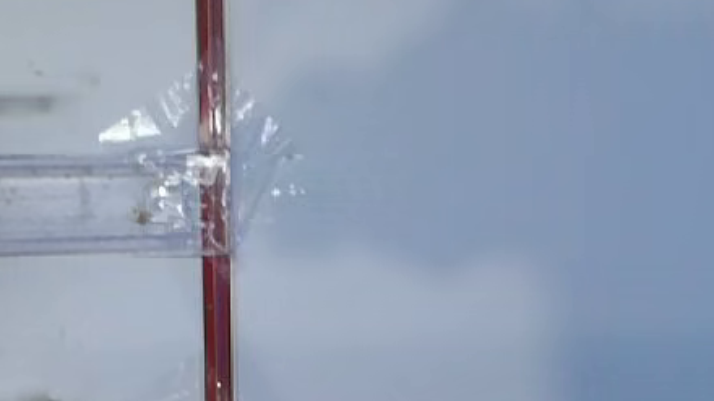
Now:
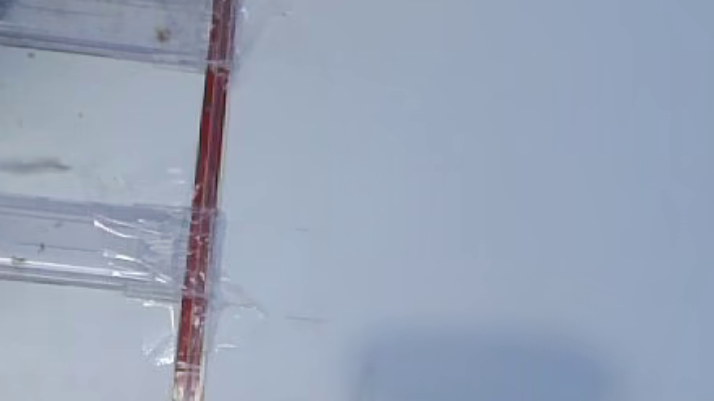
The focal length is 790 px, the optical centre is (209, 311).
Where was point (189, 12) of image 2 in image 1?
[171, 180]
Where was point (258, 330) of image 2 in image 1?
out of view
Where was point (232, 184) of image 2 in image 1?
[248, 395]
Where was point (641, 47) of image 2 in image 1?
out of view
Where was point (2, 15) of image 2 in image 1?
out of view
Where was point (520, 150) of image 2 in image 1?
[585, 304]
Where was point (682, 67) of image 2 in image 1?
out of view
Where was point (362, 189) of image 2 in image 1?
[398, 379]
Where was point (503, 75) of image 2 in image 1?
[568, 204]
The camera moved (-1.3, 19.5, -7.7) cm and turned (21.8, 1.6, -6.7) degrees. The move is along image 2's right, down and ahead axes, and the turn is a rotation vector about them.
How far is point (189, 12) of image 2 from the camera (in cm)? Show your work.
Same point in image 1: (171, 180)
Lens distortion: small
Without the rotation = (171, 180) rotated by (-21.8, -1.6, 6.7) degrees = (146, 479)
Shift in y = 479 - 12 = 467 px
Pixels from centre = 479 - 311 = 168 px
Depth = (focal length · move down - pixels from centre · move ahead) / shift = (790 · 19.5 - 168 · (-7.7)) / 467 = (15405 - (-1293.6)) / 467 = 16698.6 / 467 = 35.8 cm
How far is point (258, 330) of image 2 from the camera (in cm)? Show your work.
Same point in image 1: out of view, so can't triangulate
Depth by eye ≈ 32.3 cm
